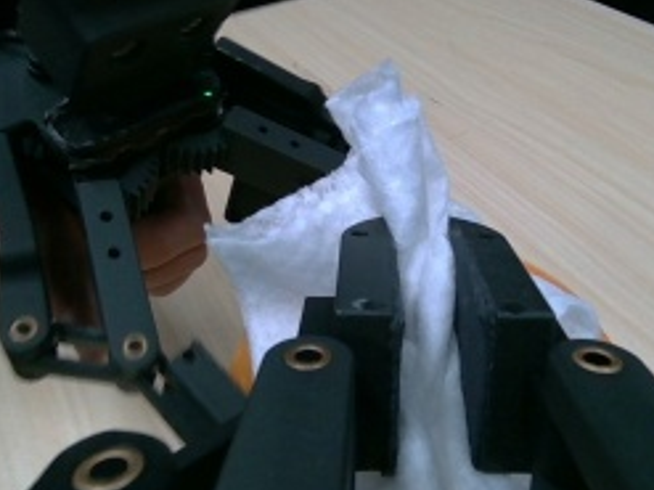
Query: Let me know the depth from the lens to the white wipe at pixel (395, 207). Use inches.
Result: 4.0
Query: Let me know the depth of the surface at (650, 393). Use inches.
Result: 2.3
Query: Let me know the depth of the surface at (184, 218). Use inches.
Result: 7.8
